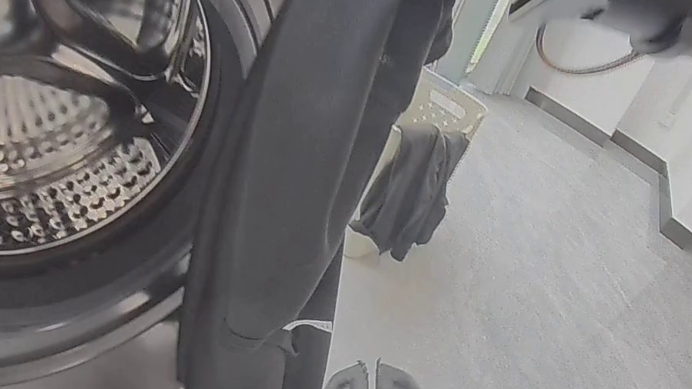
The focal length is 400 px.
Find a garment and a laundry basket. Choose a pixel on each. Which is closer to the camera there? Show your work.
Garment: at (401, 213), depth ≈ 71.3 cm
Laundry basket: at (448, 106), depth ≈ 98.7 cm
Comparison: 71.3 < 98.7
Closer to the camera: garment
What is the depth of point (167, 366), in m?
0.43
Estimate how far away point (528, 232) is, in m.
1.18
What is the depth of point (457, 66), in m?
2.03
